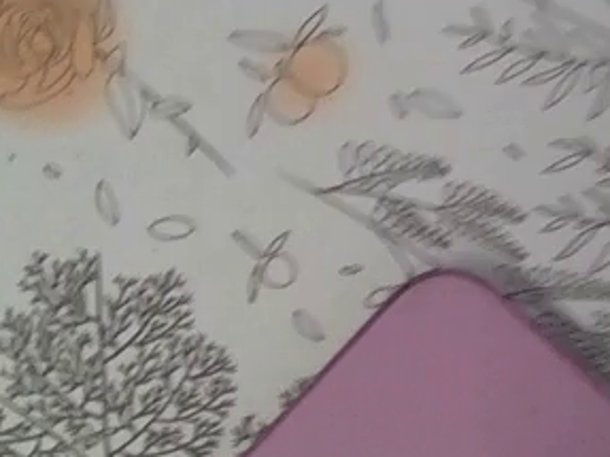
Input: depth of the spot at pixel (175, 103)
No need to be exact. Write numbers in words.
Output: seventeen centimetres
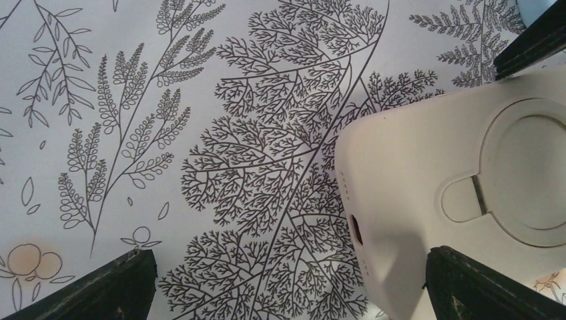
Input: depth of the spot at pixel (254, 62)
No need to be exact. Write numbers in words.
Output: eleven centimetres
